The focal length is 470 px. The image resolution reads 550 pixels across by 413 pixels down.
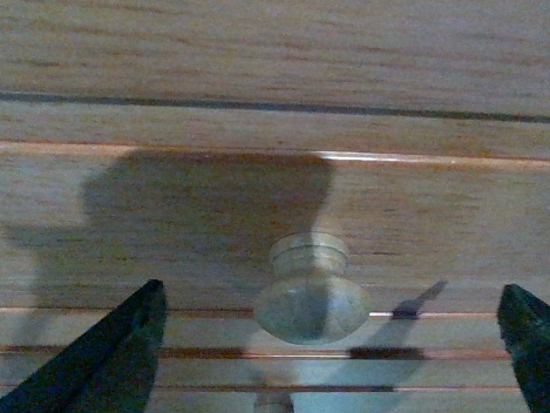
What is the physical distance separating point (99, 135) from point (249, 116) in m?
0.025

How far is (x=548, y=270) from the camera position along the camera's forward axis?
0.114 meters

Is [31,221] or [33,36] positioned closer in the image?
[33,36]

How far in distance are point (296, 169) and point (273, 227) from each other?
1.8 centimetres

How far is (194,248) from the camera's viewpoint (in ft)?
0.336

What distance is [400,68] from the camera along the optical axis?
0.067m

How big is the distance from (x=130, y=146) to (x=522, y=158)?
0.068 metres

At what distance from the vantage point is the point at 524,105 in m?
0.073

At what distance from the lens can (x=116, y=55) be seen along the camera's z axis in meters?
0.066

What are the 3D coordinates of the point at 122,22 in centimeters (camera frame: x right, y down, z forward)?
(-2.0, -2.4, 6.2)

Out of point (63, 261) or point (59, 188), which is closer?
point (59, 188)

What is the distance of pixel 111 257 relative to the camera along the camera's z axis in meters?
0.105

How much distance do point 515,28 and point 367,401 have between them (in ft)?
0.603

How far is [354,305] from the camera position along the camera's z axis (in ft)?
0.319

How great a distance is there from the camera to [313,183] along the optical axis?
0.280 feet

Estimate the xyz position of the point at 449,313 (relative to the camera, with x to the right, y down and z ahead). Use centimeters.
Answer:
(5.1, 3.2, 13.6)

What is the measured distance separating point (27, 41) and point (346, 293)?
2.77 inches

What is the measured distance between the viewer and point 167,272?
0.111m

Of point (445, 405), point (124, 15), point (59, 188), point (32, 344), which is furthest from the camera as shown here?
point (445, 405)

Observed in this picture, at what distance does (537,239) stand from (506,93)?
46 millimetres

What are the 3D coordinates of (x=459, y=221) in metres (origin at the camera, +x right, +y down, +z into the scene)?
(0.038, 0.003, 0.096)

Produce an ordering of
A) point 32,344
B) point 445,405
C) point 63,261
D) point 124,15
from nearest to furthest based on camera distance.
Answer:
point 124,15, point 63,261, point 32,344, point 445,405

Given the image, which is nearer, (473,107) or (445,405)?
(473,107)
